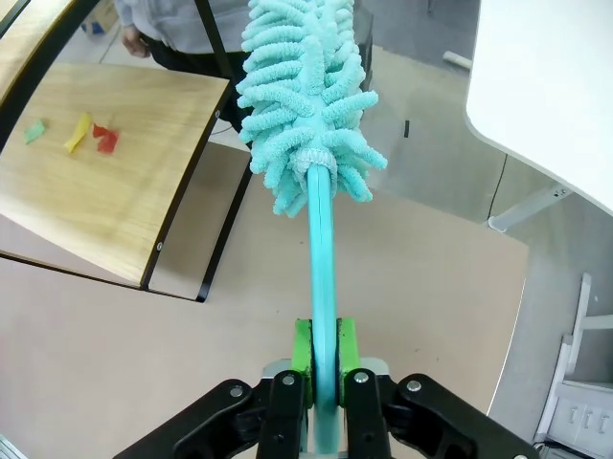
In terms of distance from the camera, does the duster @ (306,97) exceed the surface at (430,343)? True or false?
False
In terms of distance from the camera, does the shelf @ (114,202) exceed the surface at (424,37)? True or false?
False
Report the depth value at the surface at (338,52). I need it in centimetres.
I'd say 15.4 cm.
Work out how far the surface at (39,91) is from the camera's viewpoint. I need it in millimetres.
It's 309 mm away.
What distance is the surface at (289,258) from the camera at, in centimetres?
Estimated at 41.8 cm.
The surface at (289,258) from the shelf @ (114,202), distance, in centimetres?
~21.7 cm
